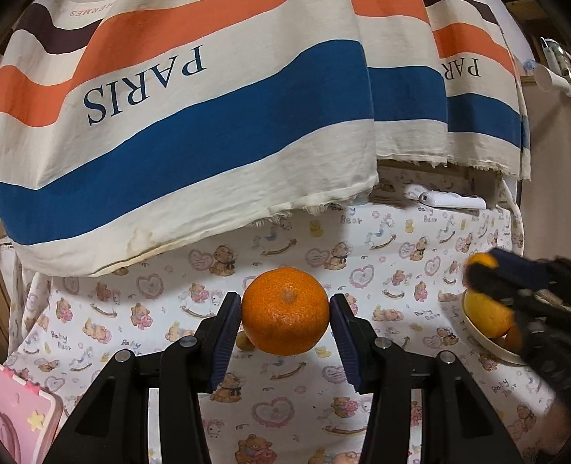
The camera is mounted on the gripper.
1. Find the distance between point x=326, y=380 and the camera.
about 183 millimetres
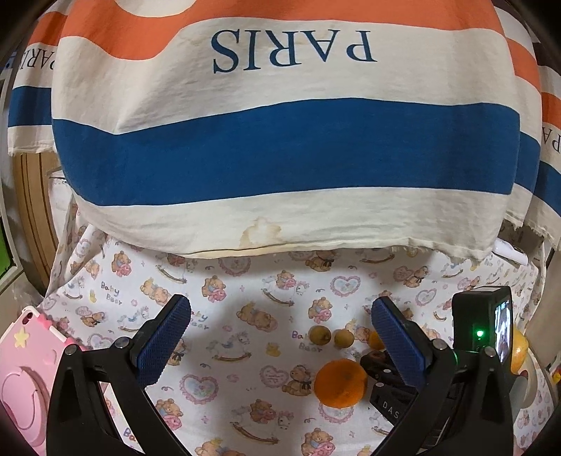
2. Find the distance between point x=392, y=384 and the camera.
about 128 millimetres
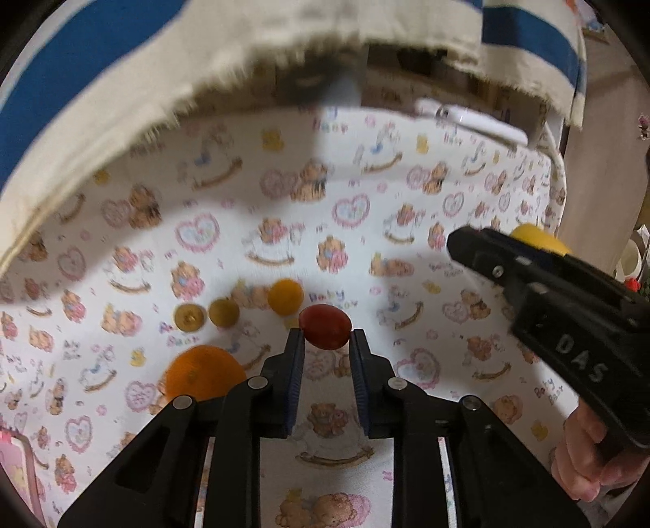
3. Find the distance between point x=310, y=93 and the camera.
about 157 millimetres
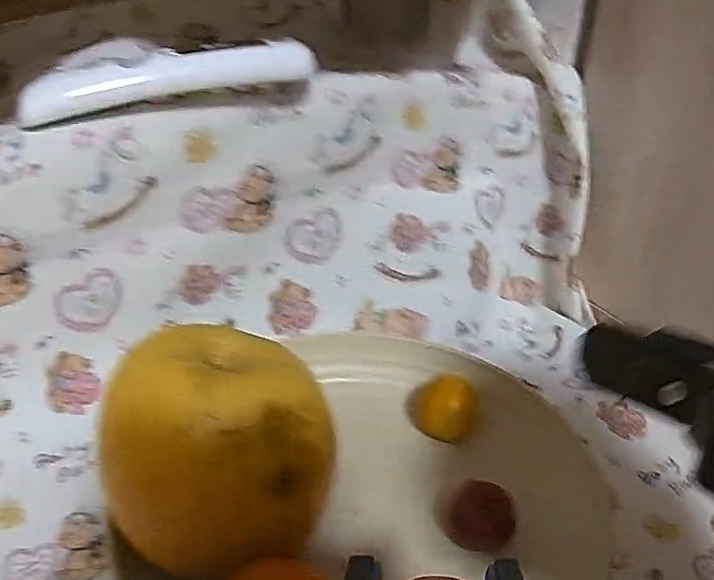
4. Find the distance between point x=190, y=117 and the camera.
about 255 millimetres
